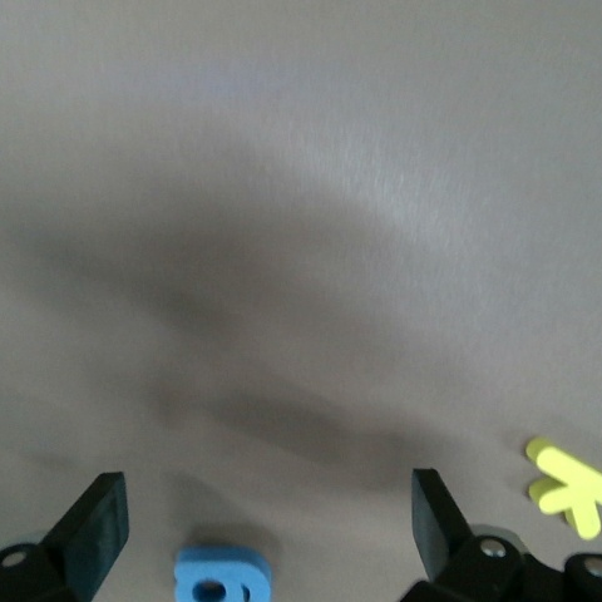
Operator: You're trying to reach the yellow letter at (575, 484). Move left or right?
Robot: Right
